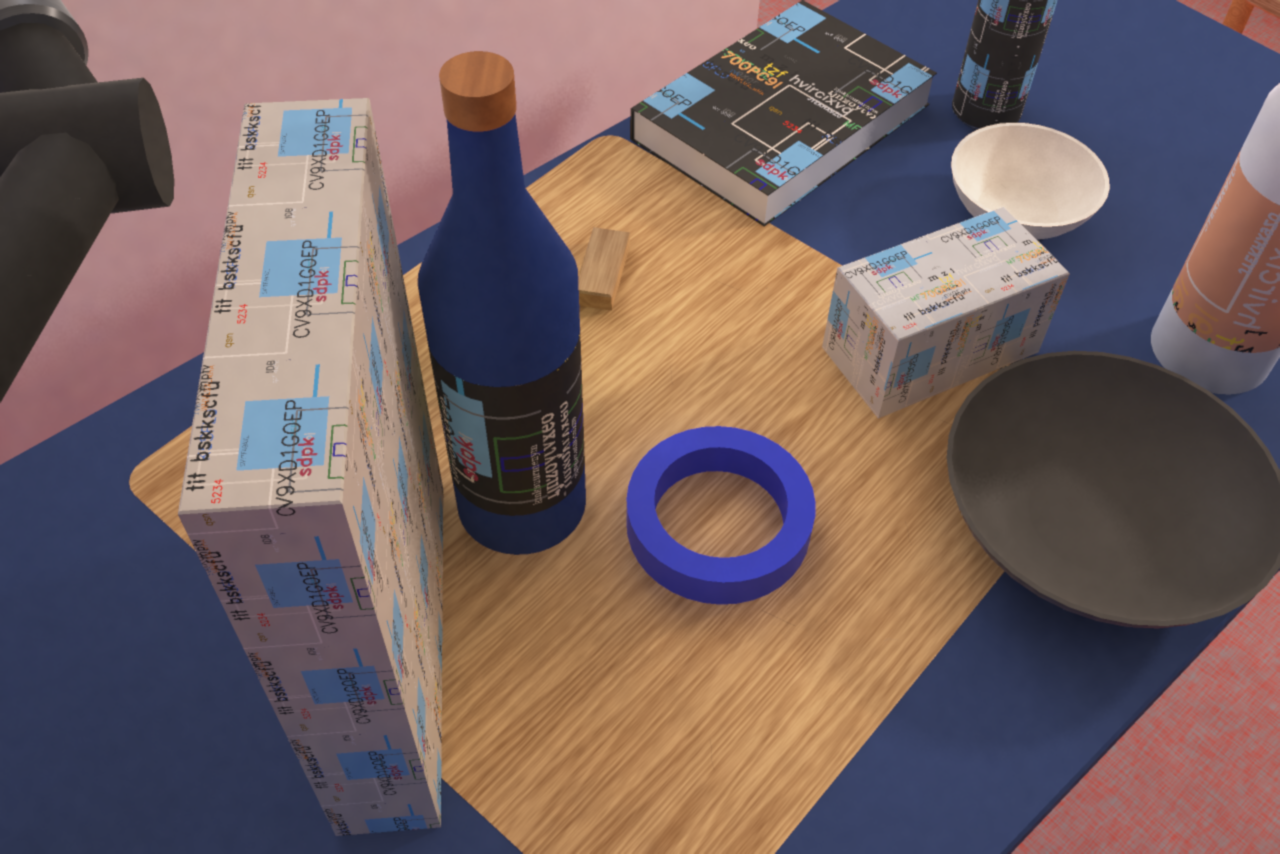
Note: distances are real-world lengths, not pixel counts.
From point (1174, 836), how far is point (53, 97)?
1328 millimetres

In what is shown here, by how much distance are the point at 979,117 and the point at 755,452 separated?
0.373 meters

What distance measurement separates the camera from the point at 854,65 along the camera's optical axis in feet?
3.142

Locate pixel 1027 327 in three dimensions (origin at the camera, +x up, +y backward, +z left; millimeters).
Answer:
(62, -788, -242)

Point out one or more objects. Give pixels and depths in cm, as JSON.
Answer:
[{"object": "block", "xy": [602, 268], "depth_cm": 84.2}]

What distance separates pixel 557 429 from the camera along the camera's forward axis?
2.118 feet

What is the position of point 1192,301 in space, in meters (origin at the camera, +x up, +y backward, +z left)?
(0.077, -0.772, -0.338)

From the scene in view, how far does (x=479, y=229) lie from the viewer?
1.804 ft

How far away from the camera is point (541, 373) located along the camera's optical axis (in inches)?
23.78

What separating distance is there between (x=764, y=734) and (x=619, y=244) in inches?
14.01

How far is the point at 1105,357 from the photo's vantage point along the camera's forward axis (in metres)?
0.762

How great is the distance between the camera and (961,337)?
0.759m

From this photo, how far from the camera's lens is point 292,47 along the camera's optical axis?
1077 millimetres

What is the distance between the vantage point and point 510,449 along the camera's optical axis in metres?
0.642

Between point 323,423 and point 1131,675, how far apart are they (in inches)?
18.59

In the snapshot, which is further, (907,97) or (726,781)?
(907,97)

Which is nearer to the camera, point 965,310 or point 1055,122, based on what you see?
point 965,310

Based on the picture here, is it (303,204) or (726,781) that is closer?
(303,204)
